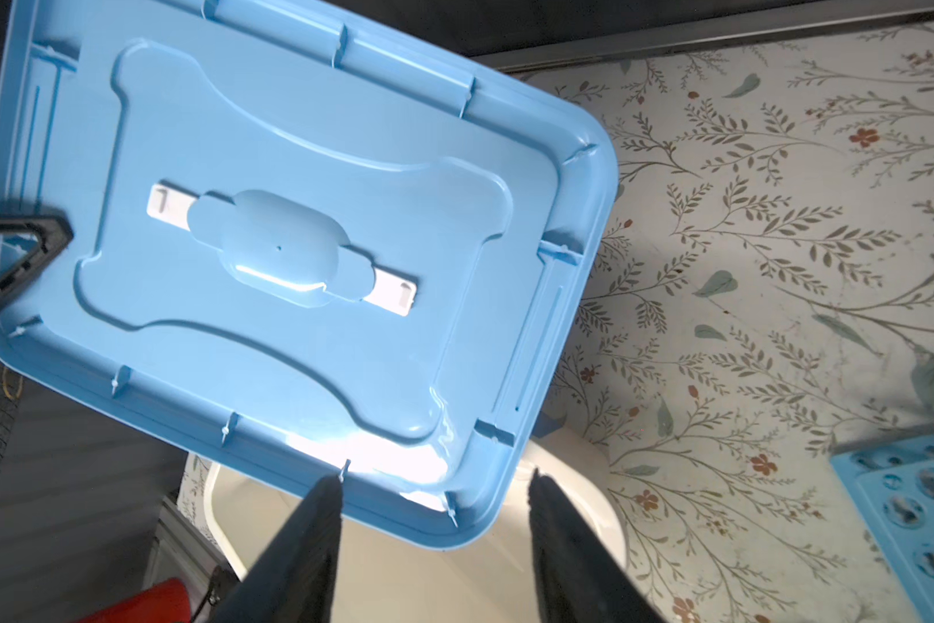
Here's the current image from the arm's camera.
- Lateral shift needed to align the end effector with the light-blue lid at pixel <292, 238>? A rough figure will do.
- Roughly 7 cm to the left for the light-blue lid at pixel <292, 238>.
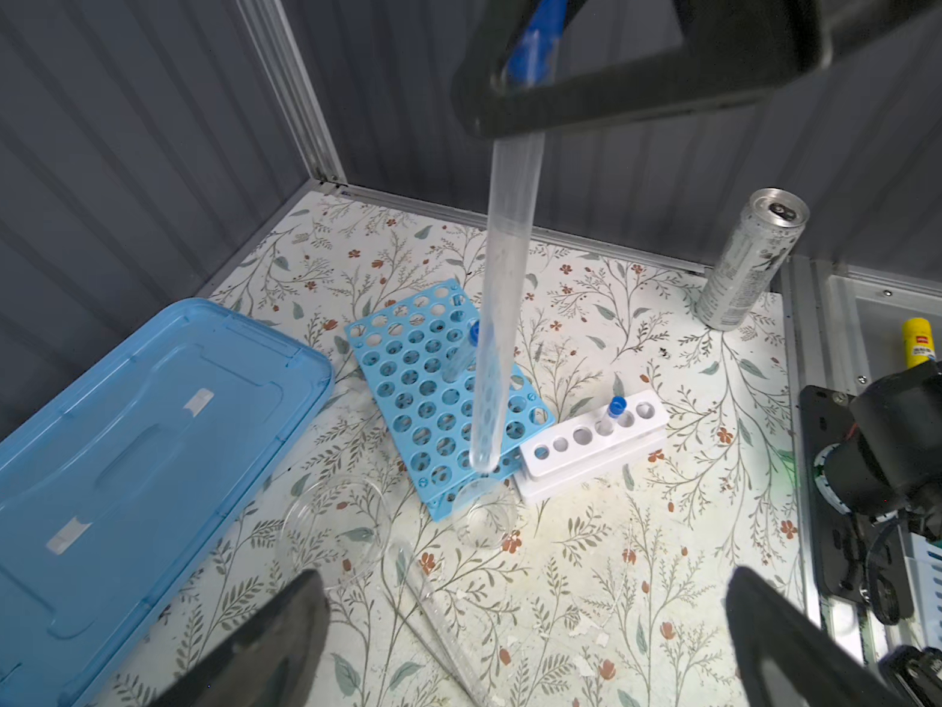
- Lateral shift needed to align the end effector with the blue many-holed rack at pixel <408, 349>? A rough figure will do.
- Roughly 11 cm to the left for the blue many-holed rack at pixel <408, 349>.
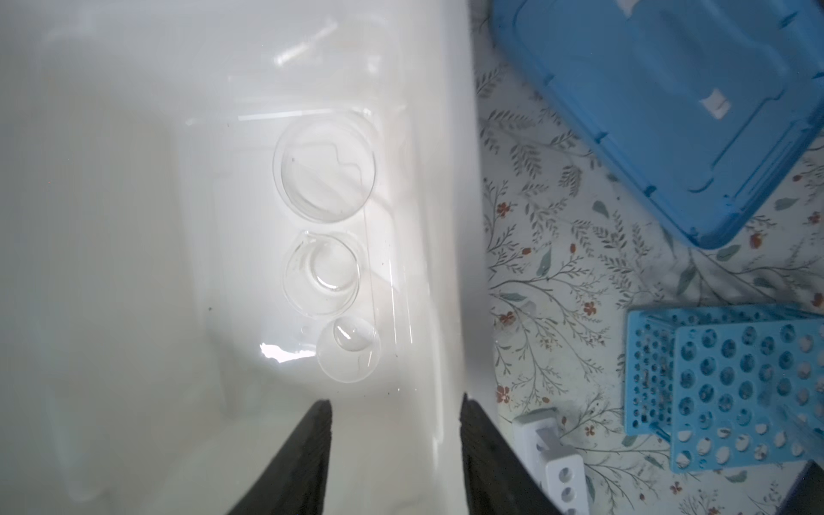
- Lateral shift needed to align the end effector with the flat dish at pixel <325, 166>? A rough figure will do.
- Roughly 7 cm to the left for the flat dish at pixel <325, 166>.
